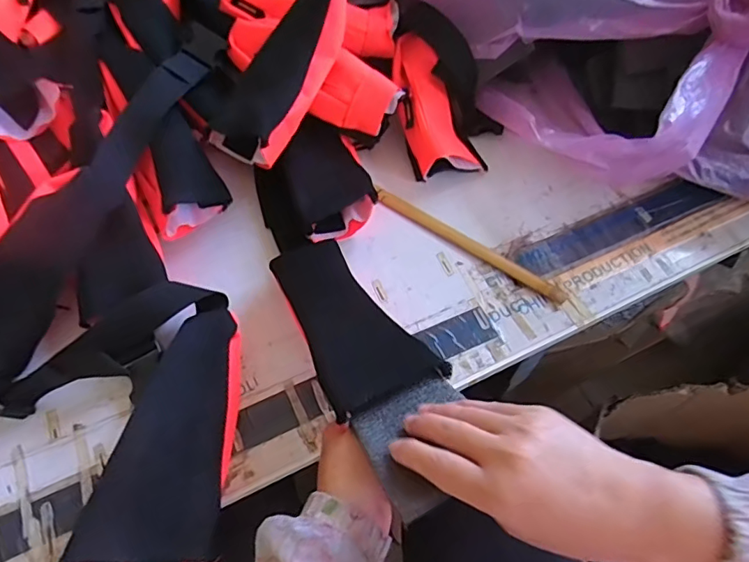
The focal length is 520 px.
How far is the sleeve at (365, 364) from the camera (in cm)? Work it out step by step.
Edge pixels: (287, 250), (448, 498)
Physical span ~ 25.3 cm
Span in pixels = sqrt((448 - 287)**2 + (498 - 250)**2) = 296 px
Distance = focal length * physical span / span in pixels = 520 * 25.3 / 296 = 44.4 cm
